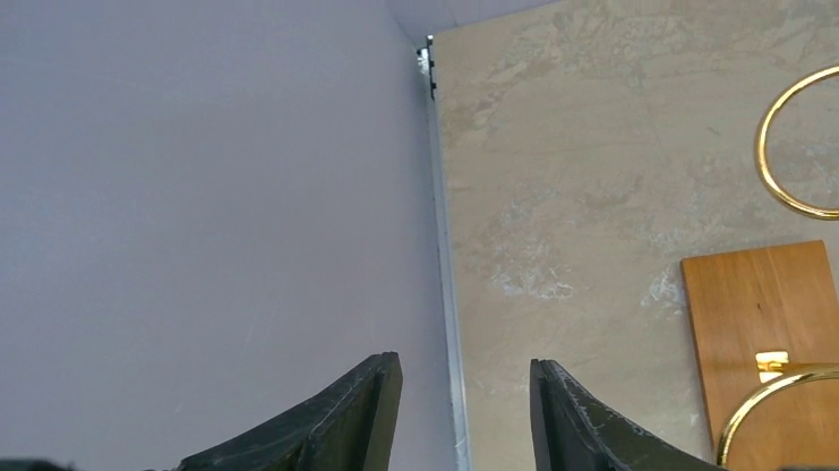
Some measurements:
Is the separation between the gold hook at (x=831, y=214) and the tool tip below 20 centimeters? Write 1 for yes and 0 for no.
0

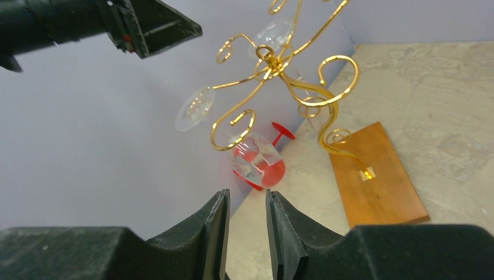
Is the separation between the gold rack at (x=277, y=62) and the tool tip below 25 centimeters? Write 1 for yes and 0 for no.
1

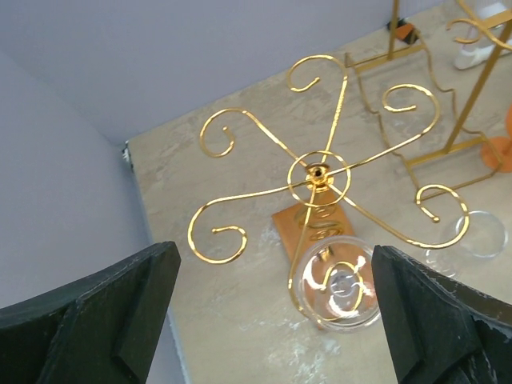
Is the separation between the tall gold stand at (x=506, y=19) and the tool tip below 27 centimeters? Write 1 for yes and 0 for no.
0

